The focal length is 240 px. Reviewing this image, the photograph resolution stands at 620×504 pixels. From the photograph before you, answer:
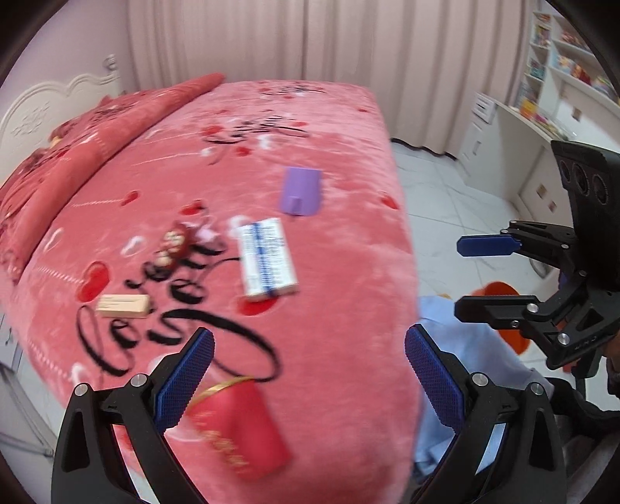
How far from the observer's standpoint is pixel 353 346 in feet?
0.801

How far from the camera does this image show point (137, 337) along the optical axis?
0.772ft

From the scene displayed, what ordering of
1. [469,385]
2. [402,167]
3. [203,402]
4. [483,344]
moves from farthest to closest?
1. [402,167]
2. [483,344]
3. [203,402]
4. [469,385]

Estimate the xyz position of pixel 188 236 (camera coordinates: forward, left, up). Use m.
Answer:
(0.303, 0.166, 0.043)

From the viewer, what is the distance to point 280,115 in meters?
0.682

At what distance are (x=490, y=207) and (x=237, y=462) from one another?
1.885m

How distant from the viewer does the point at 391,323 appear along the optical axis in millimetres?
271

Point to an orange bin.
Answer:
(517, 340)

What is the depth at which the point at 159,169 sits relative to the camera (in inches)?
19.24

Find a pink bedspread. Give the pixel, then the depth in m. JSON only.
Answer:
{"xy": [329, 279], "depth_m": 0.294}

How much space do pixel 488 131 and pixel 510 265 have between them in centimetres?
89.9

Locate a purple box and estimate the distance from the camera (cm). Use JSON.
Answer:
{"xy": [300, 191], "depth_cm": 34.8}

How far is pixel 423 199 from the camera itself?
126.5 centimetres

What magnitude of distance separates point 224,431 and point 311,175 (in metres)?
0.342

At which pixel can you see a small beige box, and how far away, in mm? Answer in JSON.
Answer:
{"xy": [123, 306], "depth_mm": 245}

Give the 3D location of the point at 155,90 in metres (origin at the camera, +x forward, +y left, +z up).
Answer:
(1.087, 1.098, 1.269)

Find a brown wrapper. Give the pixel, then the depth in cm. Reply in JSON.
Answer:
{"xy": [176, 244], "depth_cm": 28.8}

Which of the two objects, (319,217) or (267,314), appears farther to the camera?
(319,217)

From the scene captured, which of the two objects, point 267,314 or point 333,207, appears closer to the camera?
point 267,314

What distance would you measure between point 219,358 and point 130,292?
0.179 m

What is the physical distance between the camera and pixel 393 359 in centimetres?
24.3

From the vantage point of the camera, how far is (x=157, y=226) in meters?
0.354
